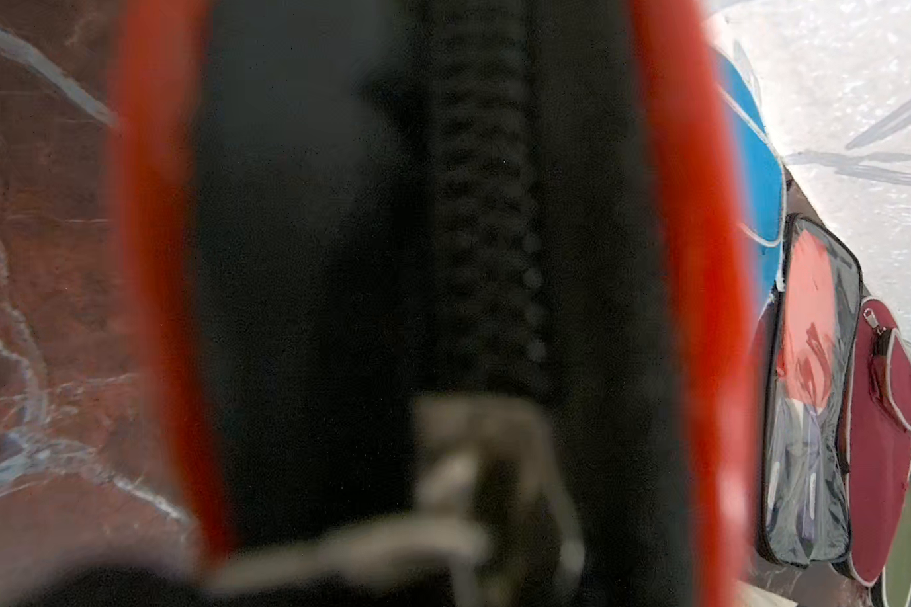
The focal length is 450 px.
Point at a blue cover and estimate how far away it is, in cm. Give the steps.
Pixel: (760, 162)
Opposite edges: (742, 76), (775, 283)
Apparent size = sqrt((775 - 742)**2 + (283 - 76)**2) = 210 px
Actual size ~ 15.7 cm
Depth = focal length * actual size / apparent size = 450 * 15.7 / 210 = 33.6 cm
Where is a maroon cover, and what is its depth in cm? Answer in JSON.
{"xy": [879, 416], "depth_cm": 47.5}
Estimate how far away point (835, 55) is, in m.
0.38
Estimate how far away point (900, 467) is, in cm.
50.5
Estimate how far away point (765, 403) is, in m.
0.36
